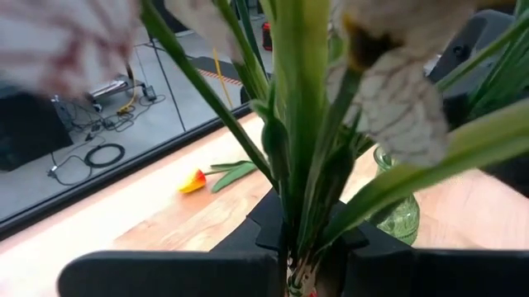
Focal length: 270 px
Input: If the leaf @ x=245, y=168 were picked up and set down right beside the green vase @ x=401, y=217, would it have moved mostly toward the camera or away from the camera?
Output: Toward the camera
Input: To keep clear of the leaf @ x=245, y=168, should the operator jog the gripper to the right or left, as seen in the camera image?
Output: Right
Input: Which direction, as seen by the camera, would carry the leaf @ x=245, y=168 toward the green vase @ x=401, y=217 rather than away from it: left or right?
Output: Right
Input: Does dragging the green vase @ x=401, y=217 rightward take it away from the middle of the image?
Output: Yes
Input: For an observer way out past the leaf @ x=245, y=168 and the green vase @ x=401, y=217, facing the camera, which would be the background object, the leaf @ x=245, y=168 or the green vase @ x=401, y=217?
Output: The green vase
